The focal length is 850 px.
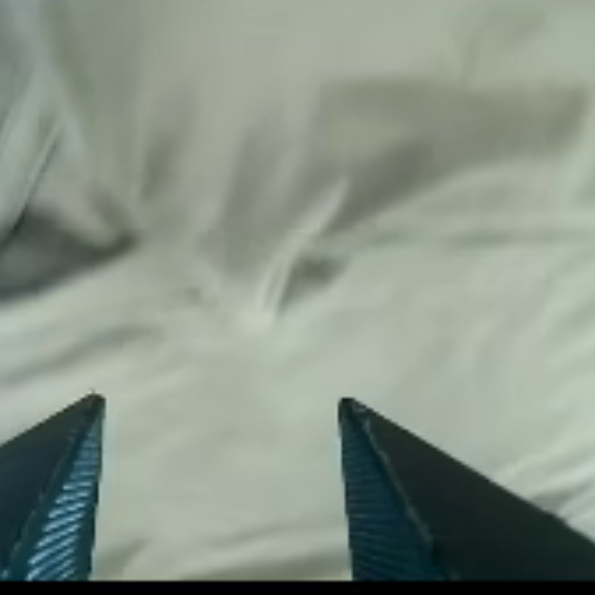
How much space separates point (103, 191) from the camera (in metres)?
0.196

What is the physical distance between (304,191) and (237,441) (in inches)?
3.99

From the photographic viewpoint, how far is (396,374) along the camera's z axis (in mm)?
289

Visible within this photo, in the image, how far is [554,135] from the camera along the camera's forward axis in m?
0.237

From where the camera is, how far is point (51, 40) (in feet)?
0.541

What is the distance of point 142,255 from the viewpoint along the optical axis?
0.700 ft

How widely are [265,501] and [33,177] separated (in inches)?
6.67

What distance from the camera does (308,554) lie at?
0.350 m

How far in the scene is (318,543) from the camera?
1.140 feet

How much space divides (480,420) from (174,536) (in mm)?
124

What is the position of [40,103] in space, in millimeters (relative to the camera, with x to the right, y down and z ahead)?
(-54, -41, 174)

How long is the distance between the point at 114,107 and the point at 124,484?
0.142 m

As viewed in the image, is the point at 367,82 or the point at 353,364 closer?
the point at 367,82

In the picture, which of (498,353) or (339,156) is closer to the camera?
(339,156)

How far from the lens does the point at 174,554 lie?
0.315m

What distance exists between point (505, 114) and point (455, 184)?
2.3 centimetres

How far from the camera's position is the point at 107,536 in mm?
294

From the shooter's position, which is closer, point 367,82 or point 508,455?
point 367,82

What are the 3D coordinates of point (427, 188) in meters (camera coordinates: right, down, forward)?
(0.035, -0.030, 0.234)

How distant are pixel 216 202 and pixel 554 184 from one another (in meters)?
0.103

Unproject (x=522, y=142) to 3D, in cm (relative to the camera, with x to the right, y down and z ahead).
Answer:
(6.1, -4.2, 23.4)
